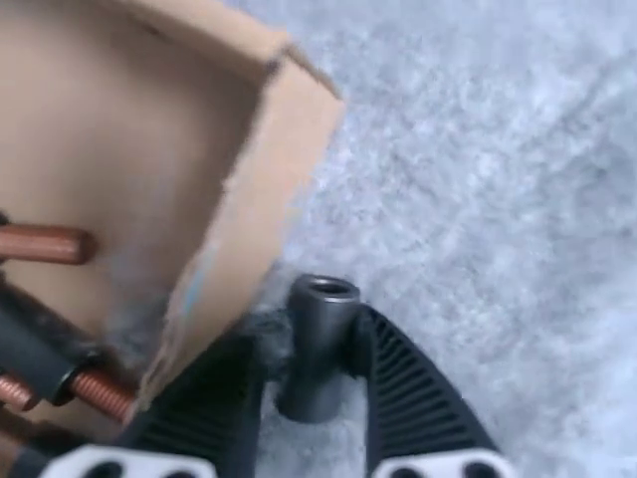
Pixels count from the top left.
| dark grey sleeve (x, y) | (317, 344) |
